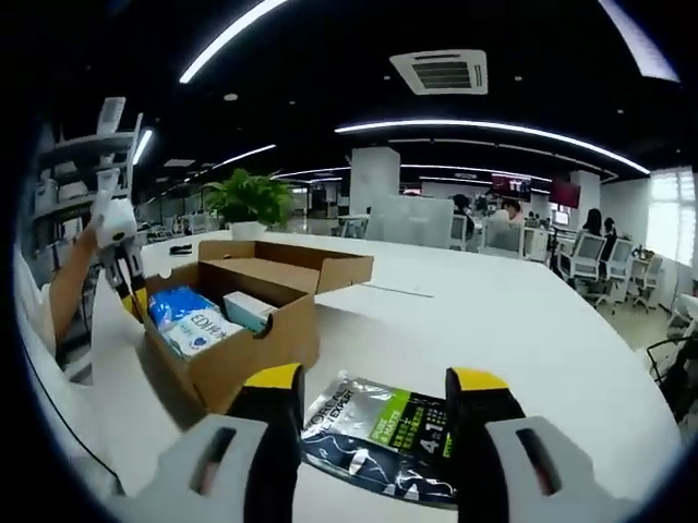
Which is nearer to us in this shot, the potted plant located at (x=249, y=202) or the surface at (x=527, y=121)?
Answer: The potted plant located at (x=249, y=202) is nearer the lens.
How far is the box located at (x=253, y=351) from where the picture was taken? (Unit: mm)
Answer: Approximately 163 mm.
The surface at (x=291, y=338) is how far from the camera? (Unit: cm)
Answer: It's roughly 20.9 cm from the lens.
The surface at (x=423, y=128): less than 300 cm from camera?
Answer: No
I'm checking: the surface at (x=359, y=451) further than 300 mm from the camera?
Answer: No
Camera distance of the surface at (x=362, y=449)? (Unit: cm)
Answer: It's 14.2 cm away.
